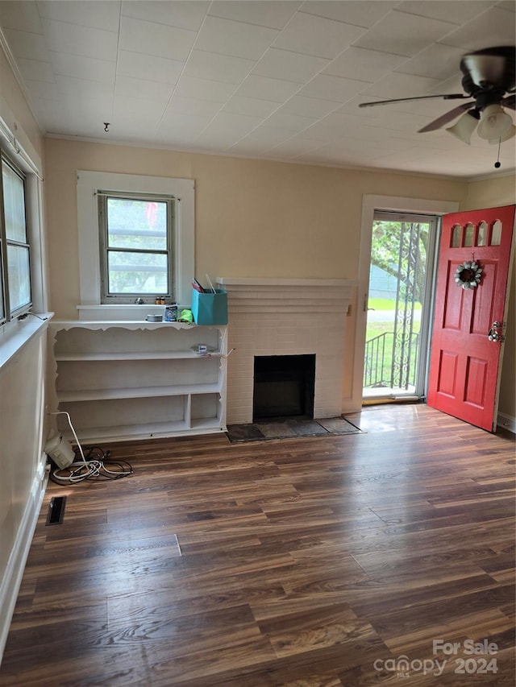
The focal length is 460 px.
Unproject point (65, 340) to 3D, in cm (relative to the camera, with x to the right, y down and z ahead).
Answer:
(-161, -3, 383)

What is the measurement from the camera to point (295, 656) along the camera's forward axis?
1.77m

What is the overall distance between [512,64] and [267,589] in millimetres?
2642

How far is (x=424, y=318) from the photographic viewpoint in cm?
518

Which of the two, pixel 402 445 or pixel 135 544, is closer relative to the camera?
pixel 135 544

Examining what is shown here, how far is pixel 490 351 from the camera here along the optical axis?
4.28 metres

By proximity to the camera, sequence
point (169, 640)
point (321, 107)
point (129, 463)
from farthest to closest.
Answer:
point (129, 463), point (321, 107), point (169, 640)

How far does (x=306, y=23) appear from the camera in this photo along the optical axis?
1.84 metres

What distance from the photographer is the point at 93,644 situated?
1794 millimetres

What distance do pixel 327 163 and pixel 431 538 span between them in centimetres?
327

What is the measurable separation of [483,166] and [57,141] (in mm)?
3687

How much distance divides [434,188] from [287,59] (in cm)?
315

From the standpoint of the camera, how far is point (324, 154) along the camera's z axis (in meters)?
3.92

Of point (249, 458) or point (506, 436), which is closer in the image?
point (249, 458)

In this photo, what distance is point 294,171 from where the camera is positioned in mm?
4246

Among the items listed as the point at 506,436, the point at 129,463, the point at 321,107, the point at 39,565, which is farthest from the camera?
the point at 506,436

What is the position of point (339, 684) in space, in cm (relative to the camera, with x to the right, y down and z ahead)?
(30, 124, 165)

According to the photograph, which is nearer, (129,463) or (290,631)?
(290,631)

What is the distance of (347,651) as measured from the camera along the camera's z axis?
1.79 m

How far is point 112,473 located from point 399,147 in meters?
3.31

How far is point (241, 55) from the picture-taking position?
2.13 meters

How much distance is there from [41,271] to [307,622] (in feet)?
9.28

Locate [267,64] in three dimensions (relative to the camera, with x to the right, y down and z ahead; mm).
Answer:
(45, -1357, 2215)
